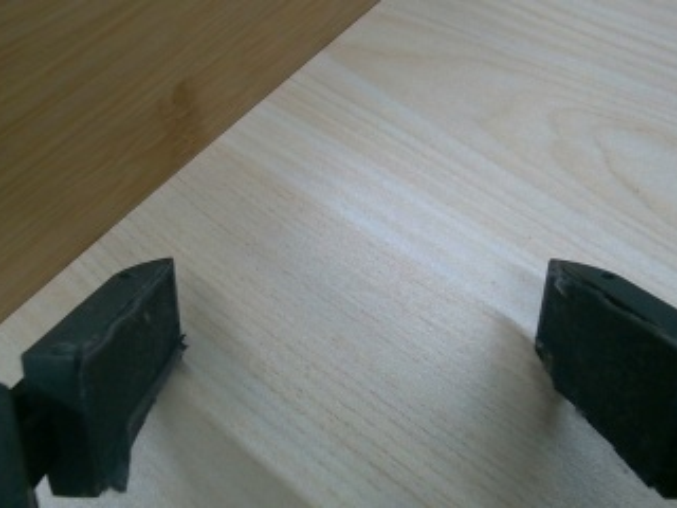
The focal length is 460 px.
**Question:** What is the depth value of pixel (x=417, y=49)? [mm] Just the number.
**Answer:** 153

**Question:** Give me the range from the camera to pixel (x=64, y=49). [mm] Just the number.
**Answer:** 81

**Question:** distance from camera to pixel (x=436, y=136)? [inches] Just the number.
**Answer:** 5.3

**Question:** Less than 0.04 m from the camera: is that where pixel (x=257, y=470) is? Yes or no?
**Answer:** no

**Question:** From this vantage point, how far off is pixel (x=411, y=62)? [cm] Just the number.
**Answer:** 15.0

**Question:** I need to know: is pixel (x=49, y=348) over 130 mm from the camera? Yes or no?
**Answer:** no

